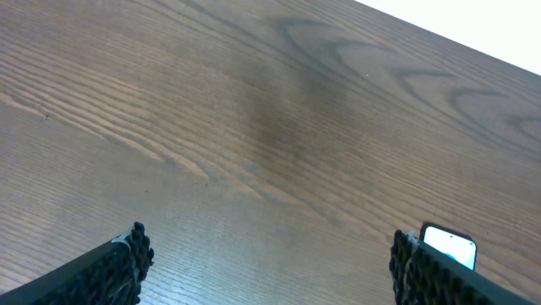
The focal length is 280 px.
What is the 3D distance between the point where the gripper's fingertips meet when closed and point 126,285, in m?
0.049

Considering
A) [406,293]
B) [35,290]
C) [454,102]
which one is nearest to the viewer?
[35,290]

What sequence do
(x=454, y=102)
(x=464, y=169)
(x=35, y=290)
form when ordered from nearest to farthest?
(x=35, y=290) → (x=464, y=169) → (x=454, y=102)

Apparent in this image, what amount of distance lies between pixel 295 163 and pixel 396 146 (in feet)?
0.489

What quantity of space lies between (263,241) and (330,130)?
0.174 m

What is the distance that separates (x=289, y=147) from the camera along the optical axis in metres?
0.369

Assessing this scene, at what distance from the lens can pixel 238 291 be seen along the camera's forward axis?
1.042 feet

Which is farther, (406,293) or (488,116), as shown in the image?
(488,116)

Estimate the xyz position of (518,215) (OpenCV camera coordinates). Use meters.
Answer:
(0.350, 0.089, 0.387)

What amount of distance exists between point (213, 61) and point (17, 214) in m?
0.297

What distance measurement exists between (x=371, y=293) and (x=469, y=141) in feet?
0.874

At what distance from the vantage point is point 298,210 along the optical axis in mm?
350

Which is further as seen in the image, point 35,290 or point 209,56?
point 209,56

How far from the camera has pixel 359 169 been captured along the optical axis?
1.228ft

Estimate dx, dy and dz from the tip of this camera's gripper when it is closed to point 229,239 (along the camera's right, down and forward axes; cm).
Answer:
(-5.1, 7.0, 23.5)

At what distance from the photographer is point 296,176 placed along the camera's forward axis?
36.0 cm

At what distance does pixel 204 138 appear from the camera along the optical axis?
35.8 centimetres

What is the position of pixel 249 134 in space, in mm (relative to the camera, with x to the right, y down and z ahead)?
(-31, -25, 367)

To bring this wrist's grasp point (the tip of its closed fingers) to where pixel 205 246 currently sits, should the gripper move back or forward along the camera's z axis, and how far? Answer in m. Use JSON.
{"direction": "forward", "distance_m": 0.230}

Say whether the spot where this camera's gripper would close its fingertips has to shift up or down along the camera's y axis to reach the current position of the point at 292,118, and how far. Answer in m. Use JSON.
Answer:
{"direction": "up", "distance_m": 0.081}

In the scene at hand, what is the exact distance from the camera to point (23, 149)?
1.071 ft

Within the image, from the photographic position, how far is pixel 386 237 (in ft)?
1.166

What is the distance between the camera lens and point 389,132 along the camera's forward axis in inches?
15.50

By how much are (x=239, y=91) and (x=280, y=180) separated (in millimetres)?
134

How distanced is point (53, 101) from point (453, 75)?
0.576 metres

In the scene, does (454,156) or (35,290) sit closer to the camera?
(35,290)

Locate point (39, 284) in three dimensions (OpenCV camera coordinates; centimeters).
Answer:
(-5.2, 2.9, 6.1)
